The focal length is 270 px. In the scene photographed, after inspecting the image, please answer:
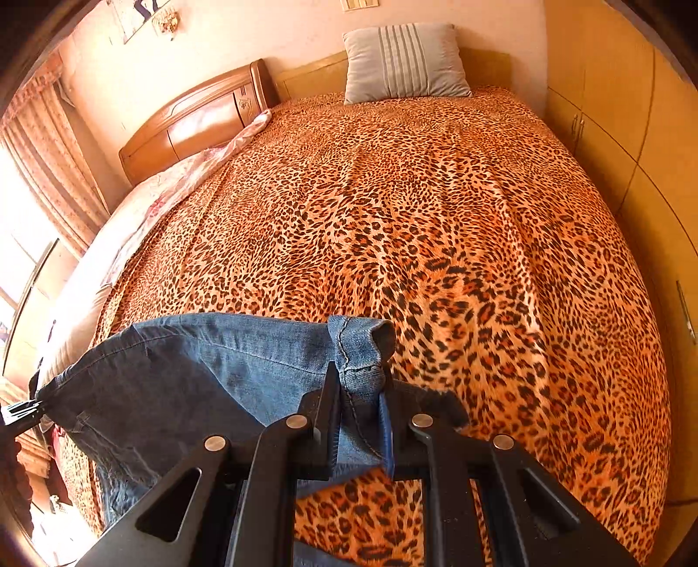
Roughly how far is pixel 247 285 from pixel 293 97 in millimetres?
1346

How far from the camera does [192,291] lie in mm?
425

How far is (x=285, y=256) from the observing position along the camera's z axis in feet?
1.348

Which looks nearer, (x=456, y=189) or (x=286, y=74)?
(x=456, y=189)

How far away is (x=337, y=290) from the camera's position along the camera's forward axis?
0.354 m

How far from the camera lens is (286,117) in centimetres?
92.4

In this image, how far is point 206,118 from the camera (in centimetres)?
123.9

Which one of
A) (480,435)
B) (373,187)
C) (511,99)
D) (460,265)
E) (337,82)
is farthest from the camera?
(337,82)

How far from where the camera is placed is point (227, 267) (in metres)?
0.432

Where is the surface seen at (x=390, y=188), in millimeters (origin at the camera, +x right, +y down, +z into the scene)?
(63, -204, 457)

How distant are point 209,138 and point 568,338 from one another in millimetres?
2002

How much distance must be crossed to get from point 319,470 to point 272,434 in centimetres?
1.7

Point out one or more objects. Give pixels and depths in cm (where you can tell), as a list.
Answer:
- wooden headboard (196, 117): 123.6 cm
- denim (196, 384)
- leg (358, 344)
- grey striped pillow (403, 60)

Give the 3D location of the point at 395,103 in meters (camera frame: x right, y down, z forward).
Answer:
(0.148, -0.733, 0.792)

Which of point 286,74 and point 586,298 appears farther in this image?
point 286,74

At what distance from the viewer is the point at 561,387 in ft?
0.709

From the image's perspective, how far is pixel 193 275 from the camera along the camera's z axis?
44.9 centimetres

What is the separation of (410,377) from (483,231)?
24.1cm
